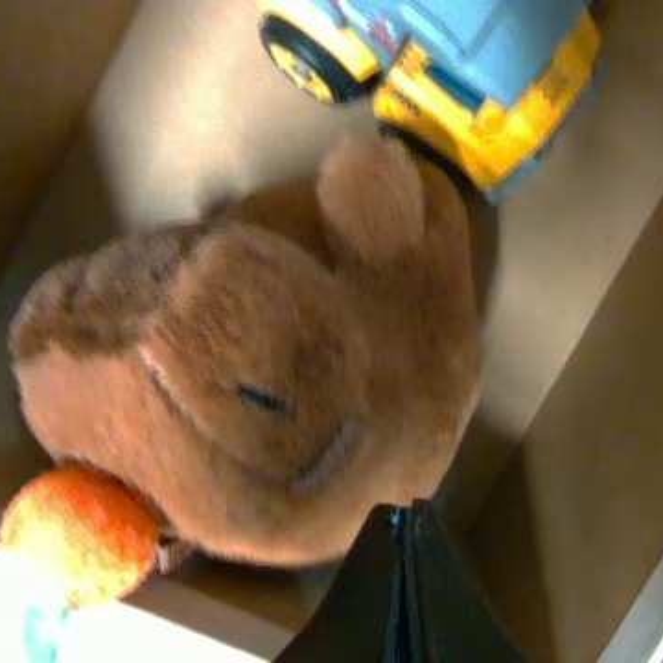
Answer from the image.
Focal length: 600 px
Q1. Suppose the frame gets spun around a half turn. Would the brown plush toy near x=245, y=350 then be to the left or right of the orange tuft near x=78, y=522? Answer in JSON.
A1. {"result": "left"}

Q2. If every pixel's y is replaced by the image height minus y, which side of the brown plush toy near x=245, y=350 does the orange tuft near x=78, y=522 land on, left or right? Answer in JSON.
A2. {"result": "left"}

